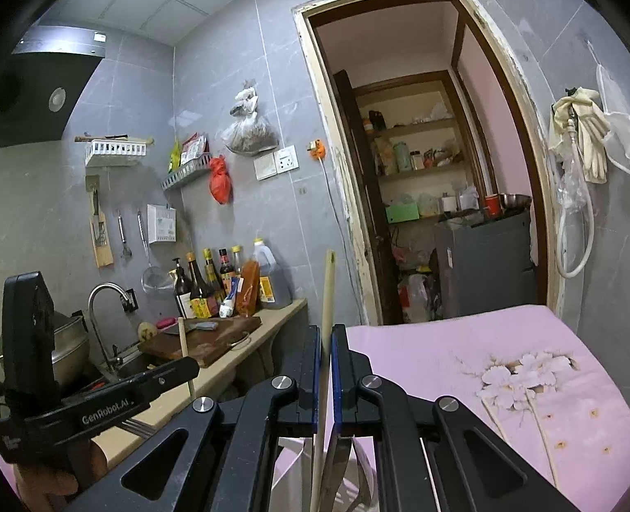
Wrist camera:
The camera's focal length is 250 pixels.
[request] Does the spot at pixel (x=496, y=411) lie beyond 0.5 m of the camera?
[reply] no
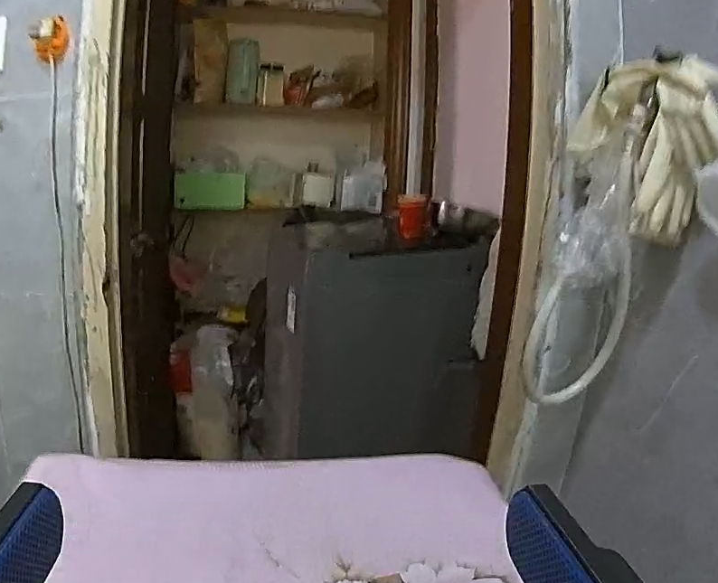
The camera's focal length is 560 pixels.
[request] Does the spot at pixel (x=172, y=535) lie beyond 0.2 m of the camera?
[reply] yes
